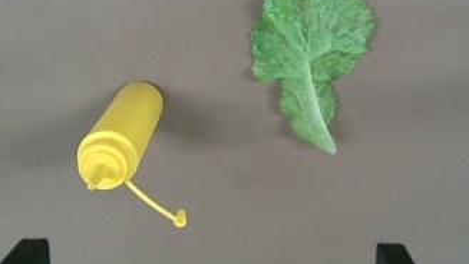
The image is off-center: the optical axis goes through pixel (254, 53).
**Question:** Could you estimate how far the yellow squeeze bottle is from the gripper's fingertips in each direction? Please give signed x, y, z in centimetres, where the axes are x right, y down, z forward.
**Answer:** (-9.7, 1.4, 25.6)

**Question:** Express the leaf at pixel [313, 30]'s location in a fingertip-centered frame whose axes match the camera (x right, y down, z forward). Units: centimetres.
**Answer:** (6.7, -8.2, 36.4)

